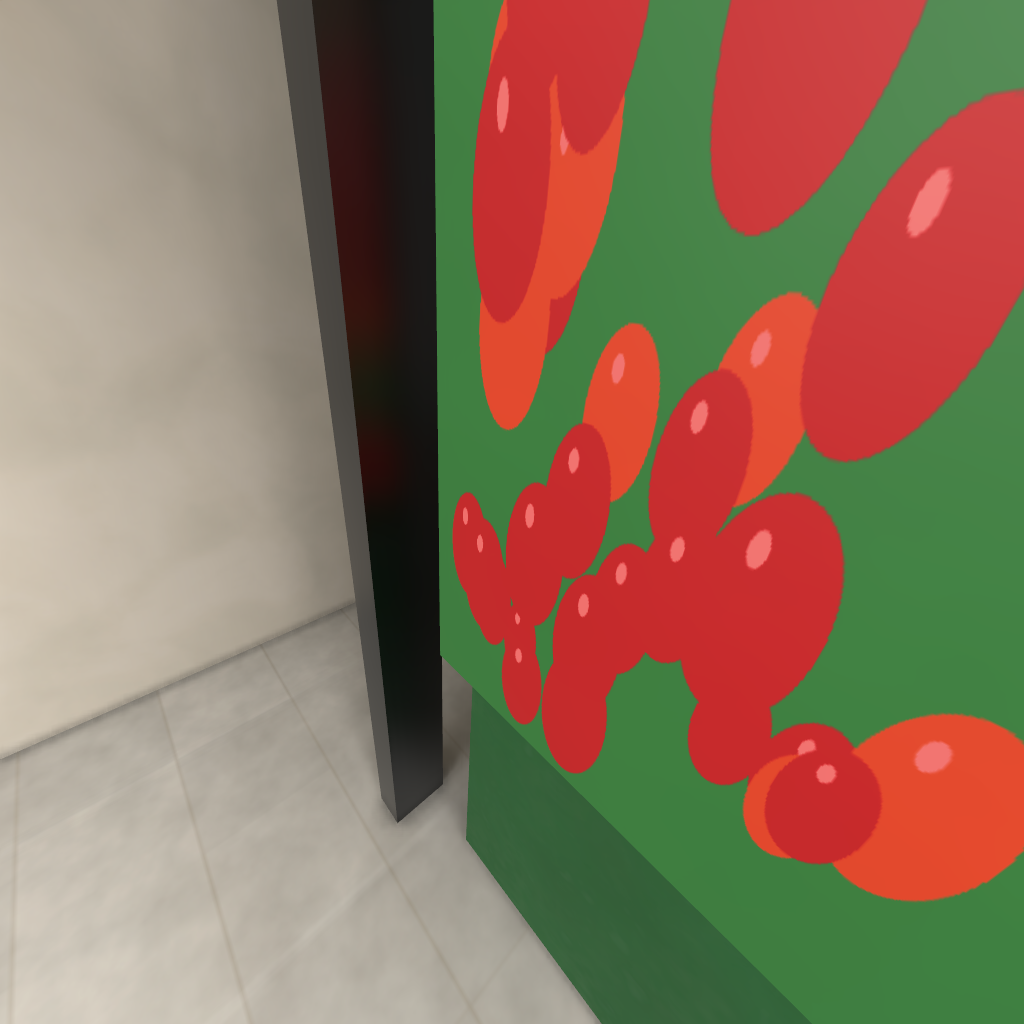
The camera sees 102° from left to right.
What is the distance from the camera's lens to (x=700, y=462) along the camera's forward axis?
0.273 m

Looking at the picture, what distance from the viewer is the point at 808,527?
23.9cm

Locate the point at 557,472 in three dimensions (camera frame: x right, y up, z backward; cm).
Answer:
(4.0, 3.5, -36.4)

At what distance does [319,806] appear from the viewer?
1.070 metres

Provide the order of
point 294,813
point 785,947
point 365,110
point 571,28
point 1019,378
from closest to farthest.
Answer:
point 1019,378, point 571,28, point 785,947, point 365,110, point 294,813

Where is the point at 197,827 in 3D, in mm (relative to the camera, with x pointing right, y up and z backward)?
(-764, -767, -1011)

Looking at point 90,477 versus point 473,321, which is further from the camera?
point 90,477

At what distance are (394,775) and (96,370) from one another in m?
1.162

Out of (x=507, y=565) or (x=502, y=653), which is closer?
(x=507, y=565)

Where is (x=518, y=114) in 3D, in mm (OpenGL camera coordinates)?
(5, 282, -295)

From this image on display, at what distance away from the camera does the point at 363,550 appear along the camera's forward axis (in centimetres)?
68.2

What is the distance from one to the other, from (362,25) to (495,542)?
0.536m

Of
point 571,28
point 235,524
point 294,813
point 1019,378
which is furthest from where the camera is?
point 235,524

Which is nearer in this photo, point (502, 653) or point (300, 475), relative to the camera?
point (502, 653)

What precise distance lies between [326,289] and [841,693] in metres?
0.638

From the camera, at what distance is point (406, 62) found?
1.480 ft

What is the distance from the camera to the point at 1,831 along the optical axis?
0.975 m

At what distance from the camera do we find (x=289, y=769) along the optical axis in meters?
1.144

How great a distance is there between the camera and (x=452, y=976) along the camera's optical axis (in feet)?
2.703

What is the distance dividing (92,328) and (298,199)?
0.586 m

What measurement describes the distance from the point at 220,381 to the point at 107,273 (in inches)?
11.52

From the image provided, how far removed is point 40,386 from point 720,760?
1.413 m

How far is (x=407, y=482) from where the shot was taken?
0.666 metres
